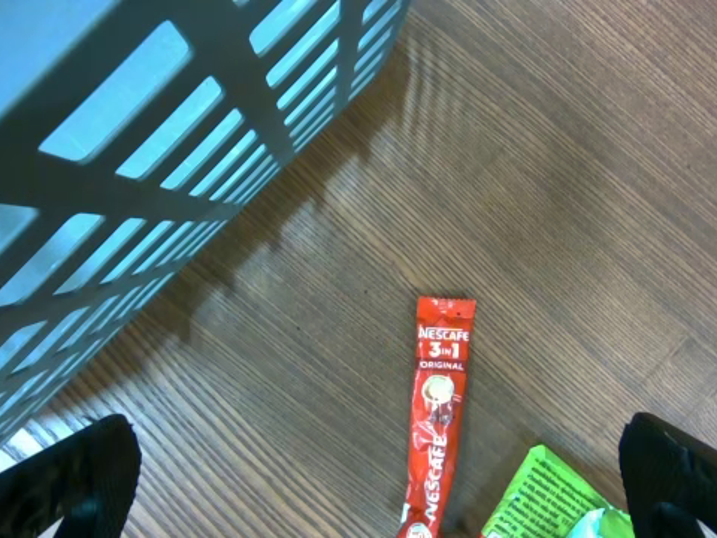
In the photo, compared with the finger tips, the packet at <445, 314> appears higher.
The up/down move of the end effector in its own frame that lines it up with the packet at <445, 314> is 8 cm down.
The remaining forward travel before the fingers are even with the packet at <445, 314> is 17 cm.
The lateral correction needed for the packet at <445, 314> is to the right.
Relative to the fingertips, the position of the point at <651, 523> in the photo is lower.
